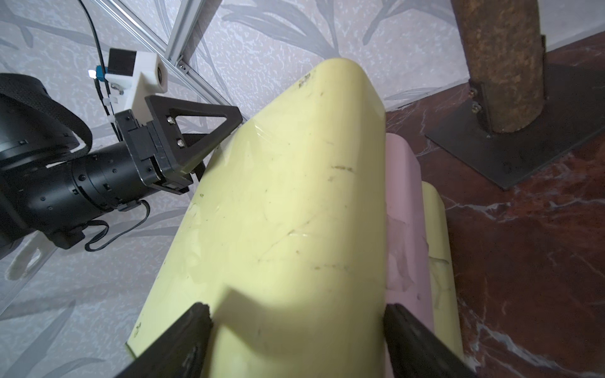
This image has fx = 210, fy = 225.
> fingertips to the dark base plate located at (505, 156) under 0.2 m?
No.
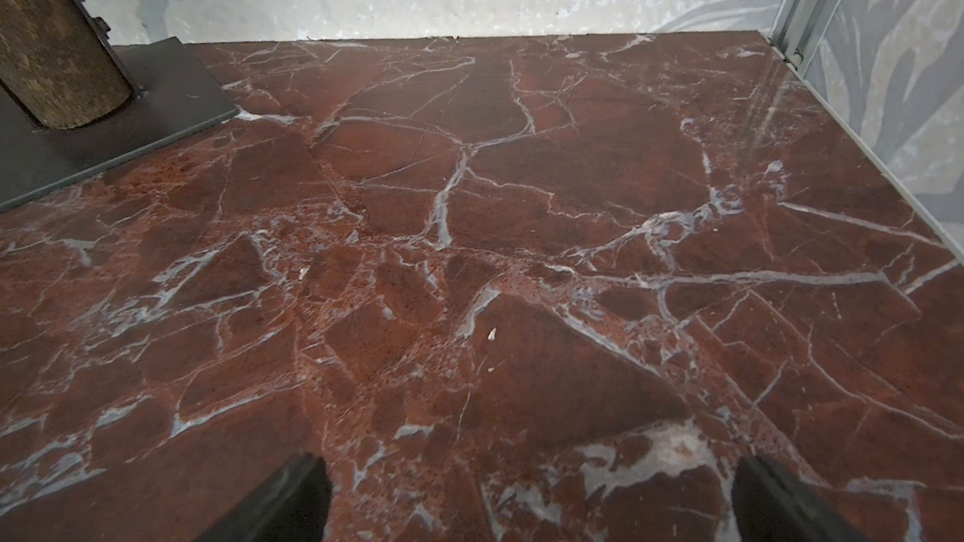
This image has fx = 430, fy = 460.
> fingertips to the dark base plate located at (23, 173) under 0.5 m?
Yes.
